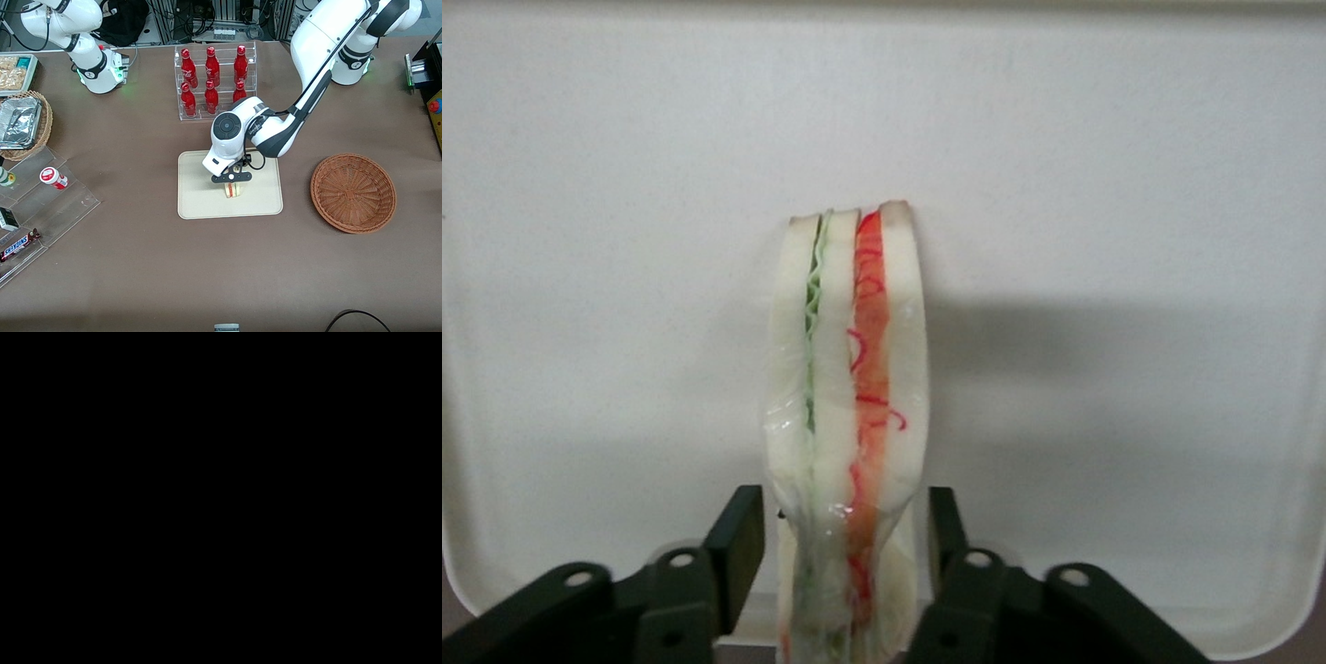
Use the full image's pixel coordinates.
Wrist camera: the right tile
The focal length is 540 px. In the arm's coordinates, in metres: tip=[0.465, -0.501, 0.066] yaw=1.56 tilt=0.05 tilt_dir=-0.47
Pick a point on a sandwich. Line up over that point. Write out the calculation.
Sandwich: at (851, 348)
Spot straight below the gripper: (848, 510)
Error right in the image ≈ 0.002 m
Error up in the image ≈ 0.050 m
Image right, in the arm's axes = (cos(yaw), sin(yaw)) = (cos(1.56), sin(1.56)) = (0.011, 1.000)
Image up, in the arm's axes = (-sin(yaw), cos(yaw)) = (-1.000, 0.011)
Move = error right × image right + error up × image up = 0.002 × (0.011, 1.000) + 0.050 × (-1.000, 0.011) = (-0.050, 0.003) m
Goal = tip + move = (0.465, -0.501) + (-0.050, 0.003) = (0.415, -0.498) m
Distance to move = √((-0.050)² + 0.003²) = 0.050 m
Lined up to begin with (within 0.02 m)? 0.050 ≥ 0.02, so no
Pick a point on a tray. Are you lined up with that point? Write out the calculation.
Tray: at (1132, 166)
Spot straight below the gripper: (848, 510)
Error right in the image ≈ 0.104 m
Error up in the image ≈ 0.105 m
Image right, in the arm's axes = (cos(yaw), sin(yaw)) = (cos(1.56), sin(1.56)) = (0.011, 1.000)
Image up, in the arm's axes = (-sin(yaw), cos(yaw)) = (-1.000, 0.011)
Move = error right × image right + error up × image up = 0.104 × (0.011, 1.000) + 0.105 × (-1.000, 0.011) = (-0.104, 0.105) m
Goal = tip + move = (0.465, -0.501) + (-0.104, 0.105) = (0.361, -0.396) m
Distance to move = √((-0.104)² + 0.105²) = 0.148 m
Lined up (within 0.02 m)? 0.148 ≥ 0.02, so no
